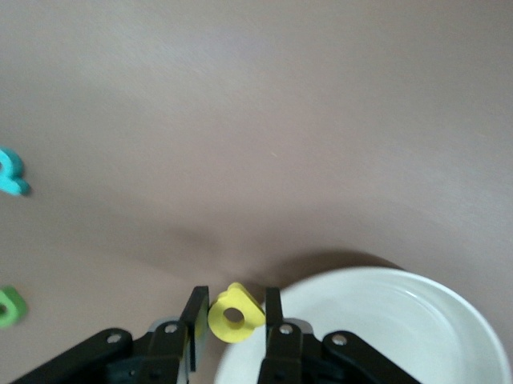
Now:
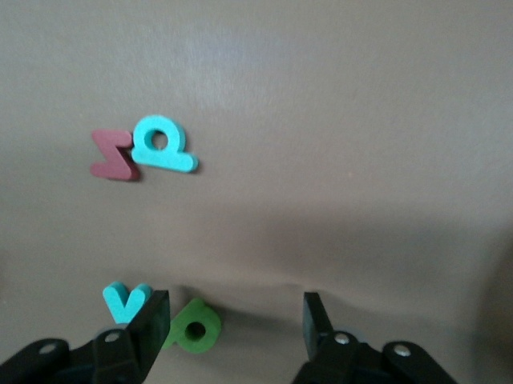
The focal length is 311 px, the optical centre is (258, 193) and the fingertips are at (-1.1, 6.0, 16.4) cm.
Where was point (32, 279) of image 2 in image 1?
out of view
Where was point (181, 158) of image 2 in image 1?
[10, 182]
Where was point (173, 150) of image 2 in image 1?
[5, 176]
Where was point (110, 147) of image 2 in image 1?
out of view
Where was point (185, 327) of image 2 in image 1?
out of view
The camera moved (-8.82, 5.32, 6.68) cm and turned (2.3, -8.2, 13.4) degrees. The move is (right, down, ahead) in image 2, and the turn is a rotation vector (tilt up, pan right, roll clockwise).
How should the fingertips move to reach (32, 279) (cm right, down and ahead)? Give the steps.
Same point in image 1: out of view, so can't triangulate
Depth: about 17.6 cm
Right of the camera: about -13.0 cm
Down from the camera: about 5.0 cm
From the fingertips = (right, down, depth) - fingertips = (-13.0, 5.0, 17.6) - (-1.1, 6.0, 16.4) = (-11.9, -1.0, 1.2) cm
If I closed now, would that point be between the fingertips? no
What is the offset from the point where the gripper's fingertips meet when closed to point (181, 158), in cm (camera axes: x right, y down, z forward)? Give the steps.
Same point in image 1: (10, 182)
Lens distortion: small
Without the rotation = (10, 182) rotated by (-2.3, 8.2, -13.4) degrees = (80, 242)
Shift in x = 80 - 181 = -101 px
Pixels from centre = 80 - 258 = -178 px
Depth = (focal length * move right - pixels from centre * move ahead) / shift = (311 * (-8.82) - (-178) * 6.68) / (-101) = (-2743.02 - (-1189.04)) / (-101) = -1553.98 / (-101) = 15.4 cm
Right of the camera = (x - centre x) * depth / focal length = (181 - 258) * 15.4 / 311 = -3.8 cm
Down from the camera = (y - centre y) * depth / focal length = (158 - 193) * 15.4 / 311 = -1.7 cm
From the fingertips = (right, down, depth) - fingertips = (-3.8, -1.7, 15.4) - (-1.1, 6.0, 16.4) = (-2.7, -7.7, -1.0) cm
If I closed now, would that point be between the fingertips? no
